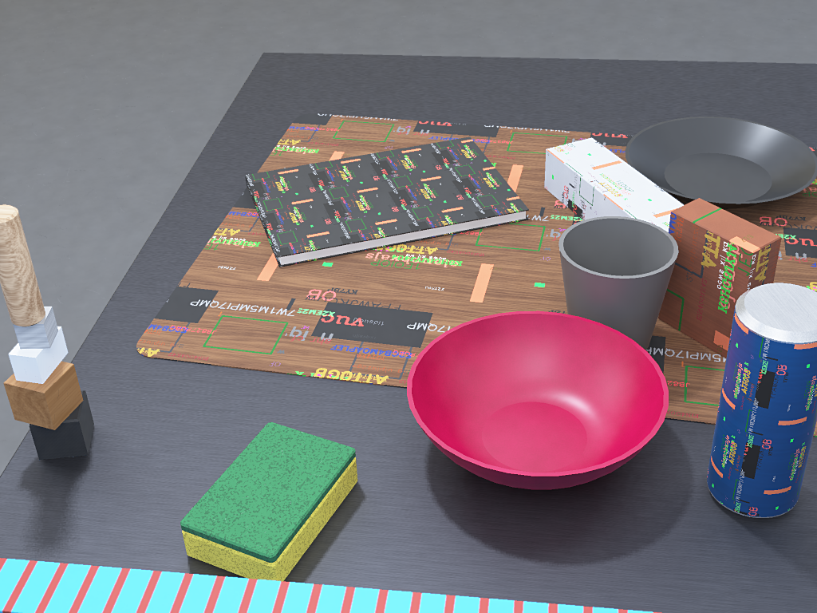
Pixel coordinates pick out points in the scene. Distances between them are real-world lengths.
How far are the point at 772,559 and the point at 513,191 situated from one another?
424mm

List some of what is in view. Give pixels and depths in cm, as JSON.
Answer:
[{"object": "box", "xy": [714, 270], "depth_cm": 74.0}, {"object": "can", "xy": [766, 402], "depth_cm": 59.0}]

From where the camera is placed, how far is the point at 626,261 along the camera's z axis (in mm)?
785

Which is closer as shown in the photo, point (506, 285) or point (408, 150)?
point (506, 285)

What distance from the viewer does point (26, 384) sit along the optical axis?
2.197 feet

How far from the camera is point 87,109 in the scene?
2.76 metres

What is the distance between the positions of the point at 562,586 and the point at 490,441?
11.8 centimetres

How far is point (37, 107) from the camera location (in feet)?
9.12

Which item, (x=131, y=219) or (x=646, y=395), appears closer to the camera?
(x=646, y=395)

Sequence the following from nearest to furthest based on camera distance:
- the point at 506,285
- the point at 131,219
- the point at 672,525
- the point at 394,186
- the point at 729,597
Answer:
the point at 729,597 < the point at 672,525 < the point at 506,285 < the point at 394,186 < the point at 131,219

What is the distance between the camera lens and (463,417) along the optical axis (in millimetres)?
711

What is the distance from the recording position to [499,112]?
1.10m

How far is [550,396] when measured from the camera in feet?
2.39

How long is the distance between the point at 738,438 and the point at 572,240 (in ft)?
0.68

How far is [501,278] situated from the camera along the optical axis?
2.804ft

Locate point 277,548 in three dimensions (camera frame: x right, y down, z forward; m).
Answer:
(-0.071, 0.131, 0.599)

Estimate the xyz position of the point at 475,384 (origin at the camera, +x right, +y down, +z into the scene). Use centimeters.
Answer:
(4.4, 5.1, 72.9)

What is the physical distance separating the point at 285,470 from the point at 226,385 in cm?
12.9
